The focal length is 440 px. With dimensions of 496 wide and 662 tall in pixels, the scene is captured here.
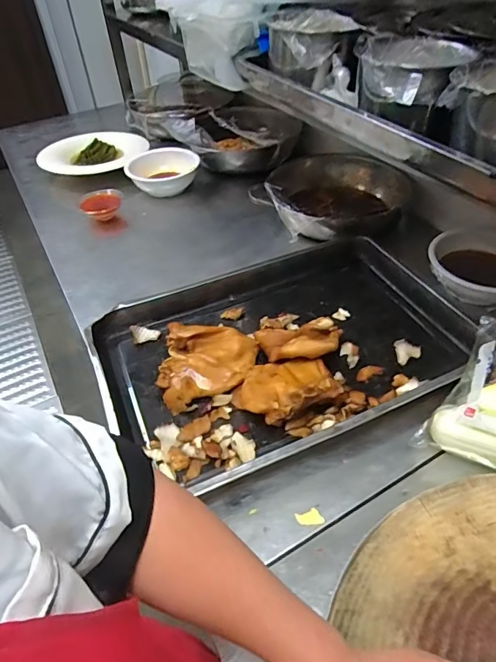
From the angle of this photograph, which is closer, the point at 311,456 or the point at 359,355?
the point at 311,456

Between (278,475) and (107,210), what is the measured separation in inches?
33.62

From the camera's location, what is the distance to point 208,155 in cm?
124.3

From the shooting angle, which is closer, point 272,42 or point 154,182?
point 272,42

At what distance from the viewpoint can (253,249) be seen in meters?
0.987

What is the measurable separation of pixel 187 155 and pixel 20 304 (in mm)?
1583

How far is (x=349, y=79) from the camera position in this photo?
649 mm

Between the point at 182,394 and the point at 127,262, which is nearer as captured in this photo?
the point at 182,394

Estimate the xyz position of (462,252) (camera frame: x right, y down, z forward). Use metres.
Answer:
(0.425, -0.155, 0.875)

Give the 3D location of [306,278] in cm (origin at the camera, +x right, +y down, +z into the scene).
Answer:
(12.0, -10.8, 90.9)

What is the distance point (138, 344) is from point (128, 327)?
3.8 cm

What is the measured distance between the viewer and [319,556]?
1.743ft

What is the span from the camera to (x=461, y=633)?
15.86 inches

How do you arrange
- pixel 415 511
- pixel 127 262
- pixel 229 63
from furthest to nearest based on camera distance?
pixel 127 262 > pixel 229 63 > pixel 415 511

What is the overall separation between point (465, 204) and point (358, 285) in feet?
0.927

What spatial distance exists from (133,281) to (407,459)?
641 mm

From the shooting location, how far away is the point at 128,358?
0.787m

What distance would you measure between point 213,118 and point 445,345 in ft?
3.498

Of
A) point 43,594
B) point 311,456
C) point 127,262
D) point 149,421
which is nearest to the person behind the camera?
point 43,594

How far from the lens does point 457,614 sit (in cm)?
41.3

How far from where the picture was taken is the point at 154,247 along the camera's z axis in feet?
3.365

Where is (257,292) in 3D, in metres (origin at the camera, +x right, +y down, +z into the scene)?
(0.019, -0.077, 0.883)

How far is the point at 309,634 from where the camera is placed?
333 mm
